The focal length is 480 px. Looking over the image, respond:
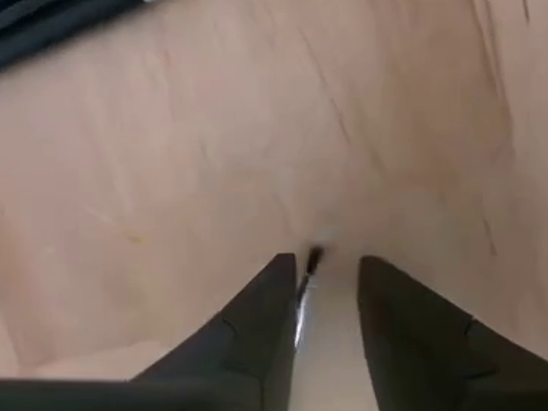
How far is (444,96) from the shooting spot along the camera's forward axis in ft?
0.317

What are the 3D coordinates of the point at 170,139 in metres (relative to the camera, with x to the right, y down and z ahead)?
(-0.024, -0.015, 0.113)

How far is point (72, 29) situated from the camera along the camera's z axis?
0.111 metres

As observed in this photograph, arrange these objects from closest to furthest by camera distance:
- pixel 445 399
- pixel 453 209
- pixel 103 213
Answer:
pixel 445 399
pixel 453 209
pixel 103 213

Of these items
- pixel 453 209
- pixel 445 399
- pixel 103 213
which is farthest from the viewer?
pixel 103 213

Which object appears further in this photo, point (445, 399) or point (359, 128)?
point (359, 128)

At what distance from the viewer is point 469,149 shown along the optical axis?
0.318 ft

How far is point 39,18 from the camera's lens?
113 millimetres

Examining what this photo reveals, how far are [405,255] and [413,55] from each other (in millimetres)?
41

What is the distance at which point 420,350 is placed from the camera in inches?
2.76

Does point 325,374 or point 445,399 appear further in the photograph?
point 325,374

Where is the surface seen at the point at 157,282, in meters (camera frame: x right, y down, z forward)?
(-0.029, 0.019, 0.120)

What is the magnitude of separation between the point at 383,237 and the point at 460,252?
0.054 feet

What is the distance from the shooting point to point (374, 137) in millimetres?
101

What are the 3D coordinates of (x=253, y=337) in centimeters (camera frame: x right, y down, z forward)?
(-0.3, 1.9, 7.0)

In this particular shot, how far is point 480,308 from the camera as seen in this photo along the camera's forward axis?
0.101 meters

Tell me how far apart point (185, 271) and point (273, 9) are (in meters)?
0.063

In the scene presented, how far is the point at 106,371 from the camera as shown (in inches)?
5.07

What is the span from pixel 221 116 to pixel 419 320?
0.061 metres

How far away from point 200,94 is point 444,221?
0.196ft

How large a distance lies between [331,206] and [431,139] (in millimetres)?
25

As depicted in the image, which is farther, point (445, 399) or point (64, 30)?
point (64, 30)

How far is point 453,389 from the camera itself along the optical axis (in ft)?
0.196
